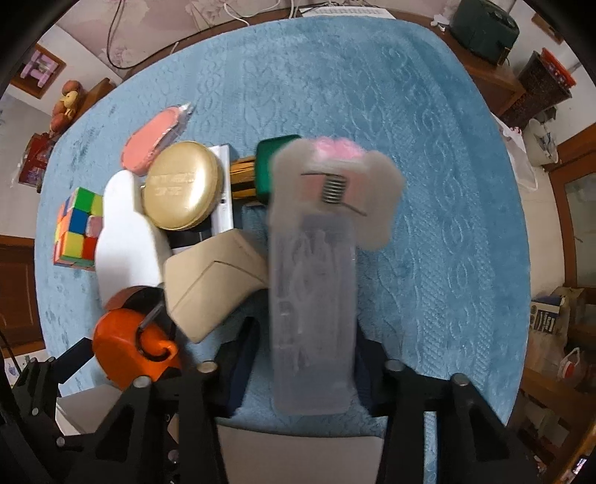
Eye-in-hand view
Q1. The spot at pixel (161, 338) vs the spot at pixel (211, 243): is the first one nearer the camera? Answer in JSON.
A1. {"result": false}

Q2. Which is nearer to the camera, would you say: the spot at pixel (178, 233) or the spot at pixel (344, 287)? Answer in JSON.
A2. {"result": "spot at pixel (344, 287)"}

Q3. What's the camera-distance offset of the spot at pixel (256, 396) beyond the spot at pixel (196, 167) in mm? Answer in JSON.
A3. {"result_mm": 34}

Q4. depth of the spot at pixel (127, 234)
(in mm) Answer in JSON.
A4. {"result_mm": 105}

